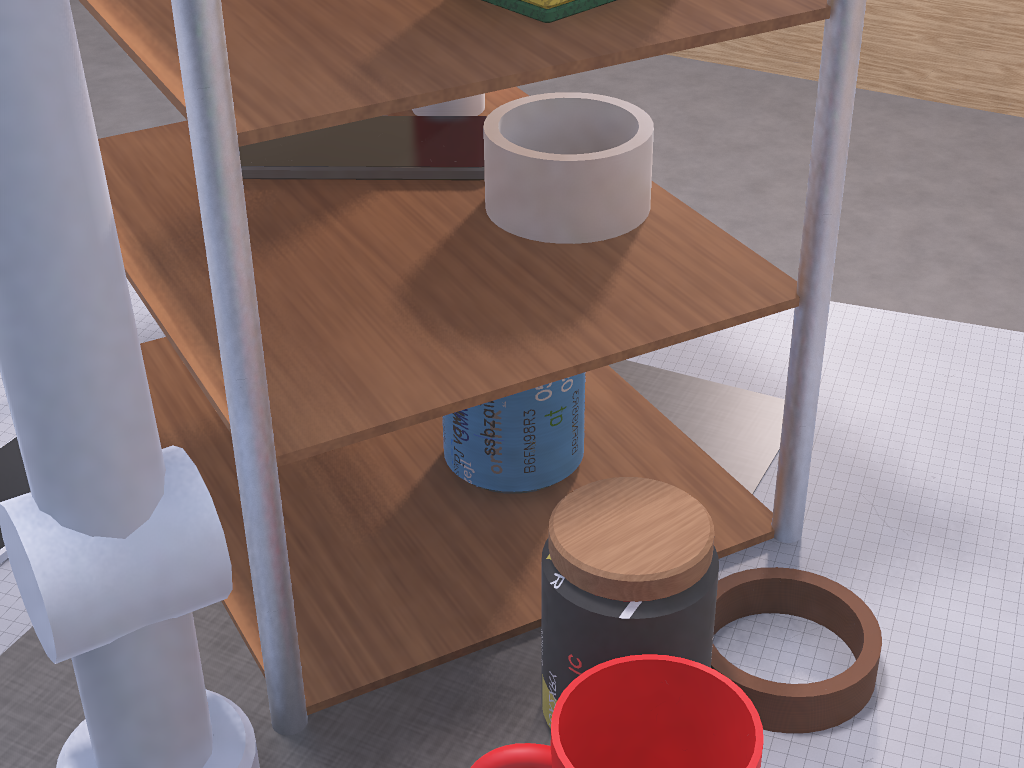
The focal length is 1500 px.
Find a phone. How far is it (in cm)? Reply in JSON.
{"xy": [374, 151], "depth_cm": 88.0}
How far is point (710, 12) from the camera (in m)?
0.662
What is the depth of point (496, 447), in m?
0.836
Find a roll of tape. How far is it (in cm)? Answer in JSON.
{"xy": [568, 182], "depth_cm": 77.8}
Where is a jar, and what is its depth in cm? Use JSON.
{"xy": [625, 579], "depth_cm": 63.2}
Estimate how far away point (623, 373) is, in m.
0.975
